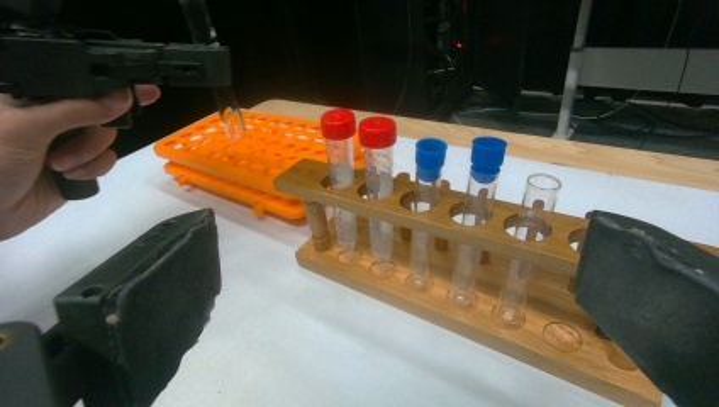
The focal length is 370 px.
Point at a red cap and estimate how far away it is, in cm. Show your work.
Pixel: (379, 128)
Edge pixels: (360, 133), (395, 133)
Size in pixels = 395 - 360 = 35 px
Physical size ≈ 1.9 cm
Distance = focal length · physical size / size in pixels = 370 · 1.9 / 35 = 20.1 cm
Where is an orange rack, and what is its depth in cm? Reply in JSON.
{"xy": [217, 165], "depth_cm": 37.9}
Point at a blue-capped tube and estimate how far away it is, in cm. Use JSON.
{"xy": [487, 146], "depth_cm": 17.5}
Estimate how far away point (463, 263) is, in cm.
21.8
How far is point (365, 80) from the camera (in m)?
1.619
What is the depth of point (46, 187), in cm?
24.4
